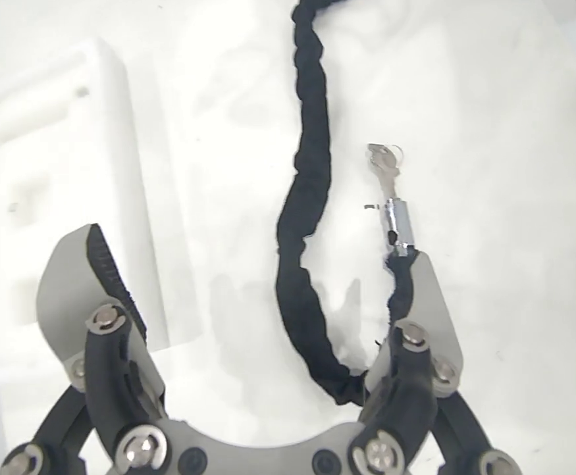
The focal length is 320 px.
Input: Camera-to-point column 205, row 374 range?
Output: Approximately 25.3 centimeters.
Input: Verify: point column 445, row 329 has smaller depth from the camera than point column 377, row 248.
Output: Yes.
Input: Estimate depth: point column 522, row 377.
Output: Approximately 22.6 centimeters.
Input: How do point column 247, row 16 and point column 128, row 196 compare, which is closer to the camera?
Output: Point column 128, row 196.
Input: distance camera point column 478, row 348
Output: Approximately 23.4 centimeters.
